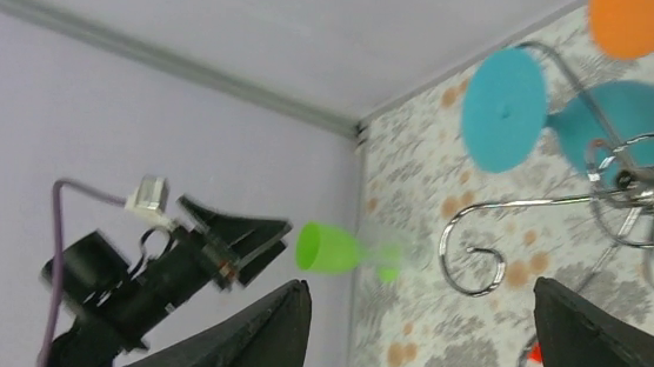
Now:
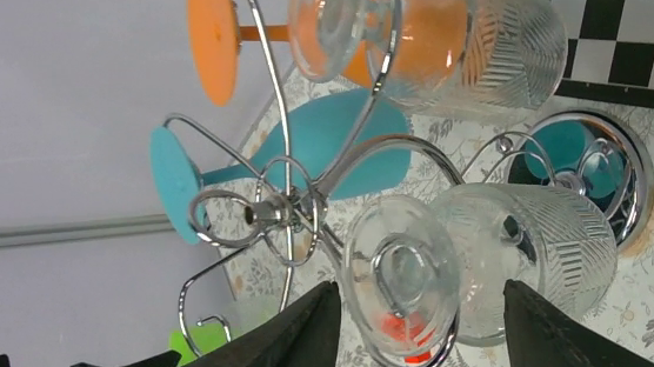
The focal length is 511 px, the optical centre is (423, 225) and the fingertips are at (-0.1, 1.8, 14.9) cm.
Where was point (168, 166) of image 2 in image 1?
[497, 88]
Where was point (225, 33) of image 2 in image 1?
out of view
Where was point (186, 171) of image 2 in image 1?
[532, 103]
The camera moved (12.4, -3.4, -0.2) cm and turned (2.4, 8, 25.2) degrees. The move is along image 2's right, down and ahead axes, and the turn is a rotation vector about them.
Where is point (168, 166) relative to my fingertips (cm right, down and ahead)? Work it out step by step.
Match in image 1: (497, 88)
Lens distortion: small
With the camera's turn undone = (497, 88) rotated by (-2.4, -8, -25.2) degrees = (367, 108)
Parallax in x = 367 - 168 = 199 px
Pixels from centre = 367 - 423 = -56 px
Depth = (focal length * move right - pixels from centre * move ahead) / parallax = (511 * 12.4 - (-56) * (-0.2)) / 199 = (6336.4 - 11.2) / 199 = 6325.2 / 199 = 31.8 cm
Right of the camera = (x - centre x) * depth / focal length = (168 - 423) * 31.8 / 511 = -15.9 cm
Down from the camera = (y - centre y) * depth / focal length = (166 - 225) * 31.8 / 511 = -3.7 cm
From the fingertips = (right, down, depth) - fingertips = (-15.9, -3.7, 31.8) - (-0.1, 1.8, 14.9) = (-15.8, -5.5, 16.9) cm
Between the fingers? no
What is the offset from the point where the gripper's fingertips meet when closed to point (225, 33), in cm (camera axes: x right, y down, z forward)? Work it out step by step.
Match in image 1: out of view, so can't triangulate
Depth: about 24.8 cm
Right of the camera = (x - centre x) * depth / focal length = (225 - 423) * 24.8 / 511 = -9.6 cm
Down from the camera = (y - centre y) * depth / focal length = (33 - 225) * 24.8 / 511 = -9.3 cm
From the fingertips = (right, down, depth) - fingertips = (-9.6, -9.3, 24.8) - (-0.1, 1.8, 14.9) = (-9.5, -11.1, 9.9) cm
Between the fingers? no
